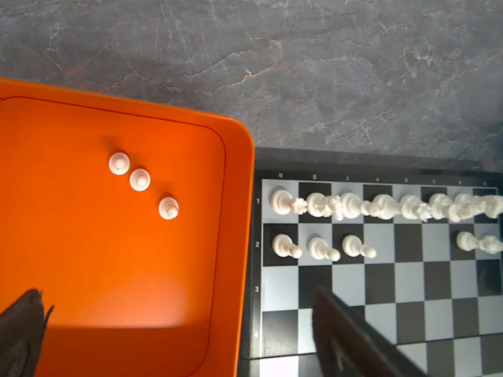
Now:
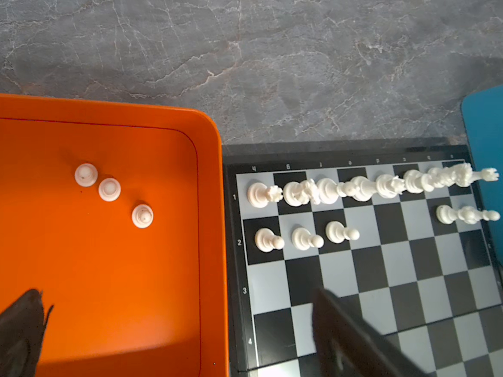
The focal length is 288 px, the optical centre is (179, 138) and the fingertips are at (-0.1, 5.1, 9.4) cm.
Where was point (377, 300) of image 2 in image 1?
[381, 314]
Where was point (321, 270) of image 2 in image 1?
[332, 279]
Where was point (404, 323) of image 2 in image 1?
[404, 338]
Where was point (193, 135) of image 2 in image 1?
[226, 139]
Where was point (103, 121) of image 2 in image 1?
[139, 114]
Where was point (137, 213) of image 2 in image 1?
[164, 204]
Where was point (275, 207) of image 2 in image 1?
[296, 216]
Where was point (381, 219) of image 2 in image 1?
[399, 238]
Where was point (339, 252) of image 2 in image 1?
[353, 264]
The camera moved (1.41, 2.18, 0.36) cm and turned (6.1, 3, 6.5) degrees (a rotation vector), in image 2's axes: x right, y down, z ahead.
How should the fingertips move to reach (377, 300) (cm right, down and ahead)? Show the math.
Match in image 1: (381, 314)
Lens distortion: small, but non-square pixels can throw off triangulation
Depth ≈ 23.5 cm
Right of the camera ≈ 16.1 cm
Down from the camera ≈ 12.4 cm
From the fingertips = (right, down, depth) − fingertips = (16.1, 12.4, 23.5) − (-0.1, 5.1, 9.4) = (16.2, 7.3, 14.1) cm
Between the fingers? no
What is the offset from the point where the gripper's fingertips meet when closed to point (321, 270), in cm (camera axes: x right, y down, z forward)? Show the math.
Match in image 1: (332, 279)
Lens distortion: small
Without the rotation = (332, 279) rotated by (-6.1, -3, -6.5) degrees = (338, 296)
Disparity in y = 296 − 270 = 26 px
Pixels from centre = 296 − 138 = 158 px
Depth = (focal length × move down − pixels from centre × move ahead) ÷ disparity = (288 × 2.18 − 158 × 0.36) ÷ 26 = (627.84 − 56.88) ÷ 26 = 570.96 ÷ 26 = 22.0 cm
Right of the camera ≈ 10.8 cm
Down from the camera ≈ 9.4 cm
From the fingertips = (right, down, depth) − fingertips = (10.8, 9.4, 22.0) − (-0.1, 5.1, 9.4) = (10.9, 4.3, 12.6) cm
Between the fingers? no
